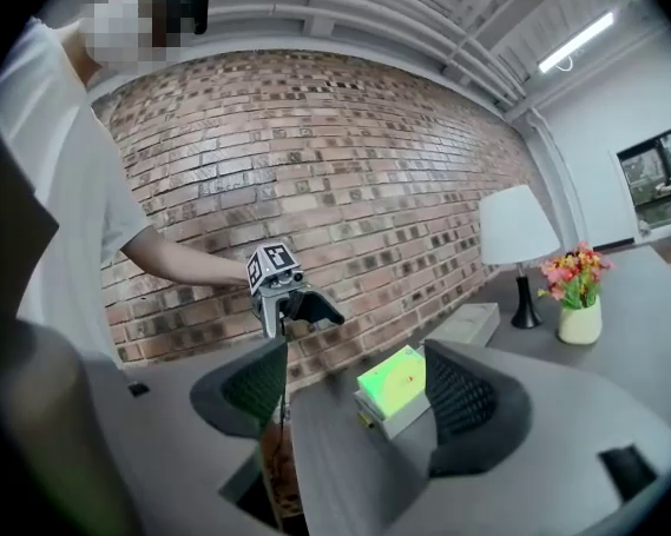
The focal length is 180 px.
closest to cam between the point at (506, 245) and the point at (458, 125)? The point at (506, 245)
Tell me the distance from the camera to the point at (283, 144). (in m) 0.539 metres
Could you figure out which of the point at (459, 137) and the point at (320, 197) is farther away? The point at (459, 137)
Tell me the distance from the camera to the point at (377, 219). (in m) 0.601 metres
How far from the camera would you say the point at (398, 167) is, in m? 0.658 metres
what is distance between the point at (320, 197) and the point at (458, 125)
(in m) 1.268 metres
